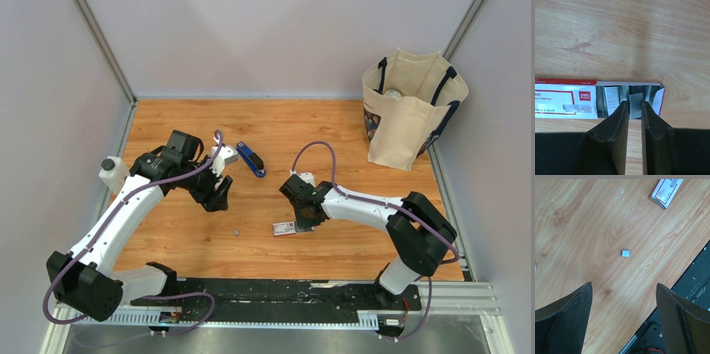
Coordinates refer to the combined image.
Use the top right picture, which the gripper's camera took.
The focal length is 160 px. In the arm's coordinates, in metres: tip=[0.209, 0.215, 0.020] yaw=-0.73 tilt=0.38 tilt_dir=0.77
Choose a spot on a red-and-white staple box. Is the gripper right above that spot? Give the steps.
Red-and-white staple box: pixel (559, 100)
Spot straight below the gripper: (628, 100)
Offset right in the image ≈ -0.061 m
Offset up in the image ≈ 0.010 m
Image right, in the arm's axes = (cos(yaw), sin(yaw)) = (cos(-0.73), sin(-0.73)) = (0.745, -0.667)
Image up, in the arm's axes = (-sin(yaw), cos(yaw)) = (0.667, 0.745)
Move = offset right * image right + offset up * image up = -0.061 * (0.745, -0.667) + 0.010 * (0.667, 0.745) = (-0.039, 0.048) m
New position = tip + move = (0.209, 0.215) + (-0.039, 0.048) = (0.170, 0.263) m
Length of the move = sqrt((-0.039)^2 + 0.048^2) = 0.062 m
Lined up (within 0.02 m)? 0.062 >= 0.02, so no
